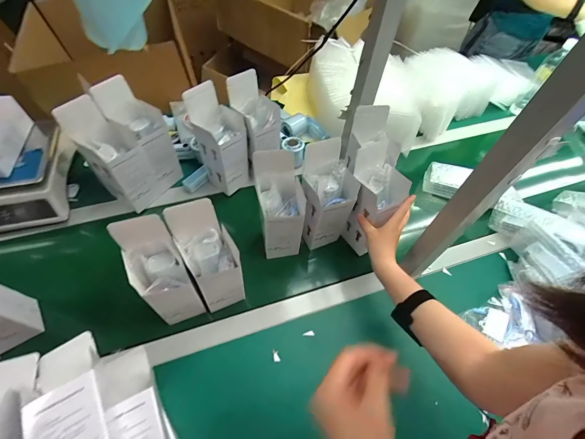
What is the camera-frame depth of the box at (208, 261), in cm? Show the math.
Edge pixels: (184, 202), (236, 303)
True span across the view: about 19.2 cm
Span in pixels = sqrt((236 - 184)^2 + (303 - 202)^2) = 114 px
Focal length: about 300 px
Distance from the camera = focal length * true span / span in pixels = 300 * 19.2 / 114 = 50.5 cm
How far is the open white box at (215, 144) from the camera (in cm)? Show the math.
Edge pixels: (203, 82), (239, 188)
True span across the view: about 24.5 cm
Span in pixels = sqrt((239 - 203)^2 + (188 - 82)^2) = 112 px
Distance from the camera = focal length * true span / span in pixels = 300 * 24.5 / 112 = 65.6 cm
